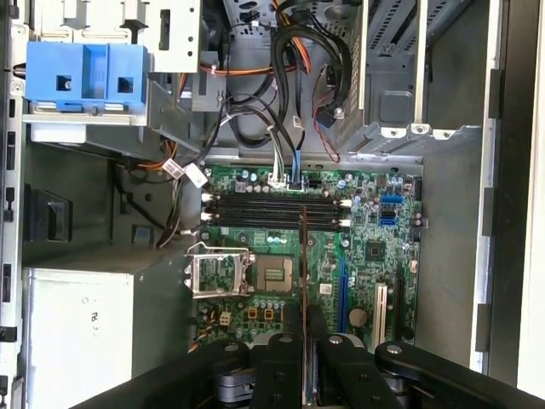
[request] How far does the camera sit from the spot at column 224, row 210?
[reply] roughly 36.9 cm
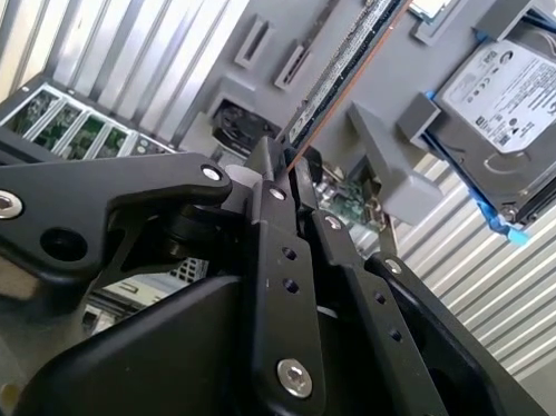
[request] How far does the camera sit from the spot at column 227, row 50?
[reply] roughly 34.7 cm
